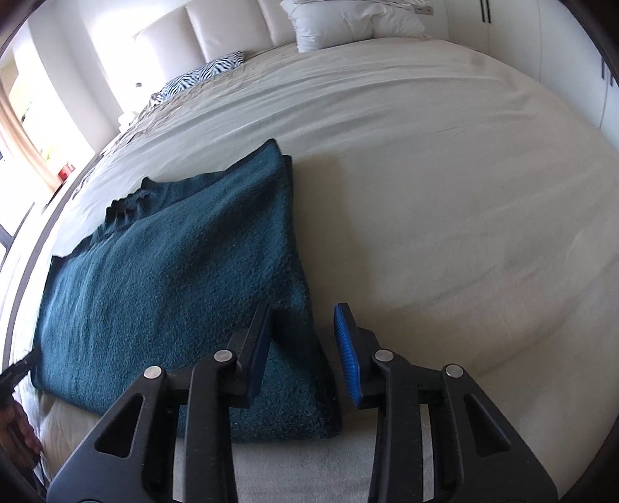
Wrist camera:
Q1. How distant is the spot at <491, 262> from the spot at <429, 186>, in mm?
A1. 90 mm

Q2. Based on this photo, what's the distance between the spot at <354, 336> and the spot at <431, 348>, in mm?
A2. 66 mm

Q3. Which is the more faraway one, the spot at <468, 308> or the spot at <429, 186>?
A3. the spot at <429, 186>

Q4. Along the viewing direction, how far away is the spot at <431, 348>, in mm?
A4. 117 mm

